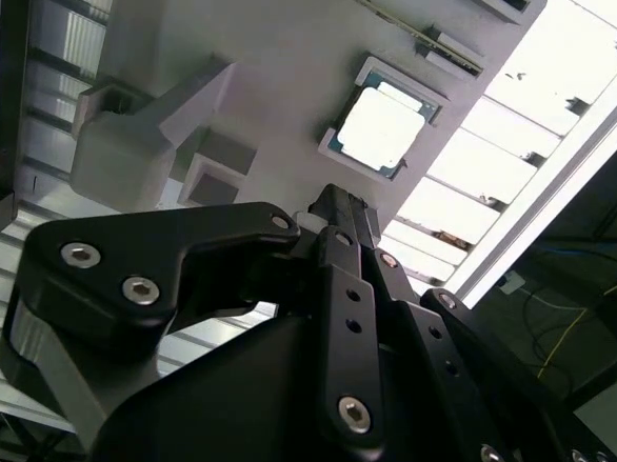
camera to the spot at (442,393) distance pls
approximately 0.074 m
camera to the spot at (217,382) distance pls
approximately 0.066 m
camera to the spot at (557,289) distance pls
approximately 1.325 m
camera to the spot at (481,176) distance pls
approximately 0.288 m
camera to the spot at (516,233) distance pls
approximately 0.312 m
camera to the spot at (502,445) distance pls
approximately 0.069 m
